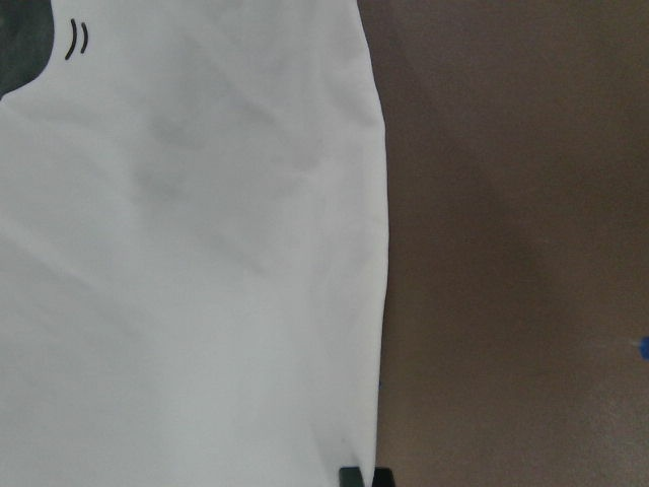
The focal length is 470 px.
At what distance from the camera does the spot at (x=525, y=67) appear in cm? Answer in JSON.
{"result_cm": 21.4}
In three-dimensional space, how far apart are the spot at (x=208, y=185) and the spot at (x=107, y=455) in cm? Answer in JSON.
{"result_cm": 16.5}
How do the spot at (x=600, y=320) and the spot at (x=186, y=249) compare, which is closer to the camera? Answer in JSON.
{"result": "spot at (x=600, y=320)"}
Find the distance between the spot at (x=186, y=249) and the spot at (x=367, y=24). [cm] Answer in JSON.
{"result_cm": 14.9}
How far does the spot at (x=107, y=455) lie from the point of view of this shot in cm? Answer in JSON.
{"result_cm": 26.7}
Is the camera more than 11 cm away from the spot at (x=500, y=275)? Answer in JSON.
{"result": true}
Taking 11 cm as the threshold, is the spot at (x=208, y=185) beyond it from the camera? Answer in JSON.
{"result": true}
